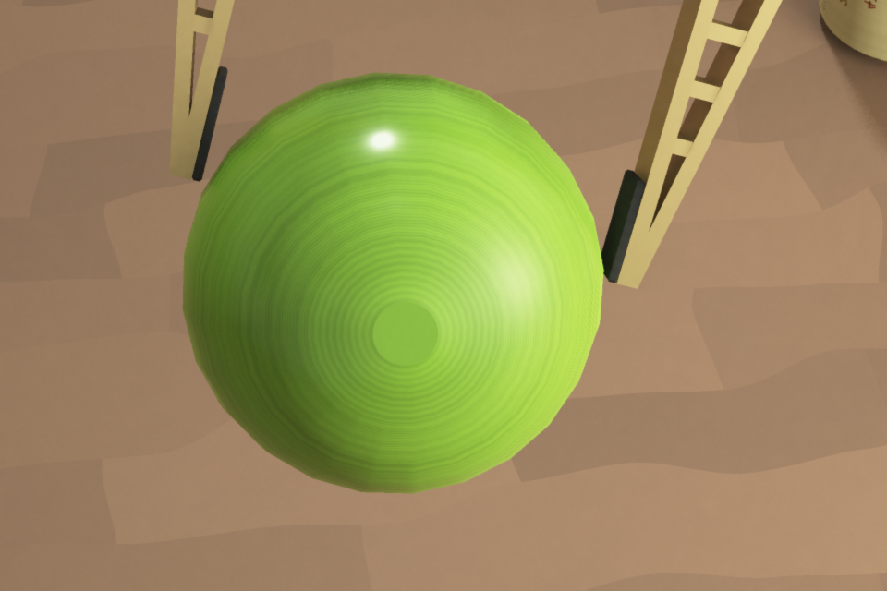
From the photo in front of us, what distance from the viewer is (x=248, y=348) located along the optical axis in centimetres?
34.9

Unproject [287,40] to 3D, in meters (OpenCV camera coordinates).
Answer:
(-0.062, -0.102, 0.767)

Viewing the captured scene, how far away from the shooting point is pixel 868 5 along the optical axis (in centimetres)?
72.0

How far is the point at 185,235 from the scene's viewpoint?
27.55 inches

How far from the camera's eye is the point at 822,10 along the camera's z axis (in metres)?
0.751

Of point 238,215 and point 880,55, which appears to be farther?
point 880,55

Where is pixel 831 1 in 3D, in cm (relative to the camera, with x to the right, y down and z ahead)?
(14.9, -11.3, 73.9)

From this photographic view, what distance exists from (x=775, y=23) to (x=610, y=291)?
6.11 inches

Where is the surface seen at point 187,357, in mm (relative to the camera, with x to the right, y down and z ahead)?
(-88, 21, 662)

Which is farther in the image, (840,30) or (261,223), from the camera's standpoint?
(840,30)

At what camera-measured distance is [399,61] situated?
0.756 metres

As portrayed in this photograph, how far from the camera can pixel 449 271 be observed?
0.340 meters

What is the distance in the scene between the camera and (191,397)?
0.651 meters

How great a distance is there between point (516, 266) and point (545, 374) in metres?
0.023

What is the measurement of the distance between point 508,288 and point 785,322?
333mm

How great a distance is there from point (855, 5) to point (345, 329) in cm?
43.7

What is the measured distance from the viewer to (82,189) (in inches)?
28.25

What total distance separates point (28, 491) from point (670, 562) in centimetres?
20.9

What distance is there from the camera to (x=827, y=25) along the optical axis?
2.456ft

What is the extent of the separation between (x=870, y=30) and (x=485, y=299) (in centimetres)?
42.6

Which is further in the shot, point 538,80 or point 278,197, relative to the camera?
point 538,80
